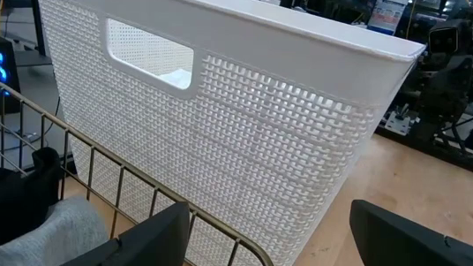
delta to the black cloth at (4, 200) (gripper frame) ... left 6.2 inches / down 1.1 inches / forward 2.4 inches
